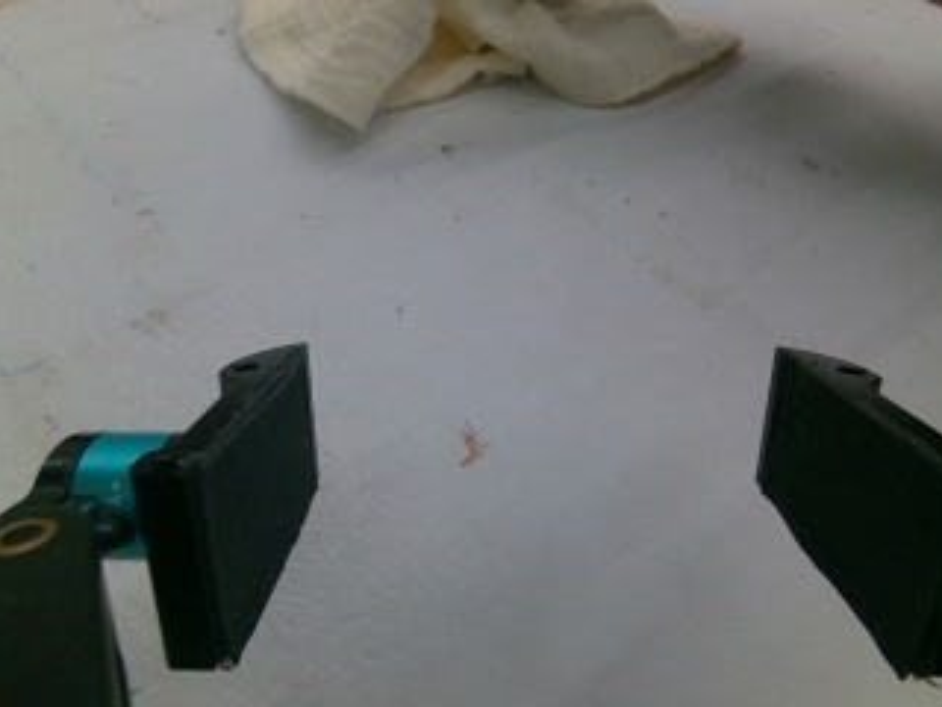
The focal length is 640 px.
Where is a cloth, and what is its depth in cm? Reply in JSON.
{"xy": [360, 54], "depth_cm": 25.2}
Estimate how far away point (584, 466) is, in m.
0.16
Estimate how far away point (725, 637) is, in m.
0.14
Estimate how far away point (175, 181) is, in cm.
24.1
